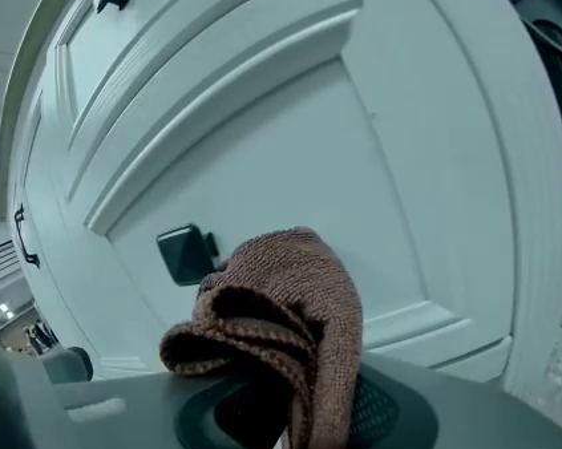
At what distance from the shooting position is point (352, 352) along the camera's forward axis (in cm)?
6.8

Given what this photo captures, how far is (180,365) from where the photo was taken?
62 millimetres

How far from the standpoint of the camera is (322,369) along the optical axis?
0.068 metres

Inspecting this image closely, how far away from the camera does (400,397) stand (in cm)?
4.3

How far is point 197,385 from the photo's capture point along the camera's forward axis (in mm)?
57

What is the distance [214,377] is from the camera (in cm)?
6.4
